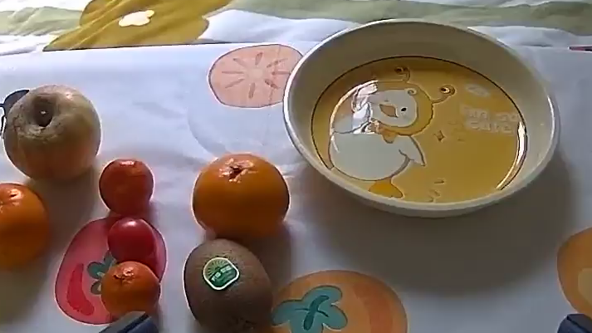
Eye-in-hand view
Question: Can I get the width of the kiwi? No need to be exact. Reply in plain English.
Answer: 2 inches

Question: Please tell me the depth of the kiwi as seen from the camera. No need to be exact. Reply in plain English.
Answer: It's about 13 inches away.

